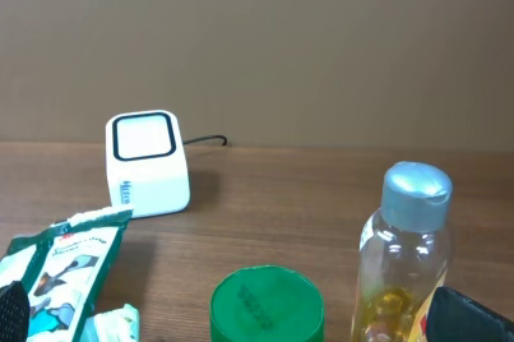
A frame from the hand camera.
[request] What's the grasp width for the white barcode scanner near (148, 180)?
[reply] 88 mm
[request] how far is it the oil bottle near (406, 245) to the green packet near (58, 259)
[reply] 279 mm
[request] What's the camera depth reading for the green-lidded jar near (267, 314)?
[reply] 225 mm
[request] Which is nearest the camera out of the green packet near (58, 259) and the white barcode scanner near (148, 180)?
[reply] the green packet
